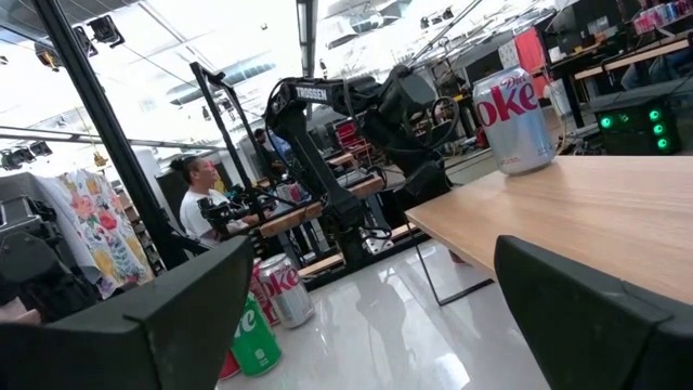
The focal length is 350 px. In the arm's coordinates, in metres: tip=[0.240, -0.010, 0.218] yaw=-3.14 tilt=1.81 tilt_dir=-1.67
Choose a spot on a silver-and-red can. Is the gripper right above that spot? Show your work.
Silver-and-red can: at (506, 102)
Where the gripper would land: below the image
Error right in the image ≈ 0.193 m
Error up in the image ≈ 0.298 m
Image right, in the arm's axes = (cos(yaw), sin(yaw)) = (cos(-3.14), sin(-3.14)) = (-1.000, -0.002)
Image up, in the arm's axes = (-sin(yaw), cos(yaw)) = (0.002, -1.000)
Move = error right × image right + error up × image up = 0.193 × (-1.000, -0.002) + 0.298 × (0.002, -1.000) = (-0.192, -0.298) m
Goal = tip + move = (0.240, -0.010) + (-0.192, -0.298) = (0.048, -0.308) m
Length of the move = √((-0.192)² + (-0.298)²) = 0.354 m
Lined up (within 0.02 m)? 0.354 ≥ 0.02, so no
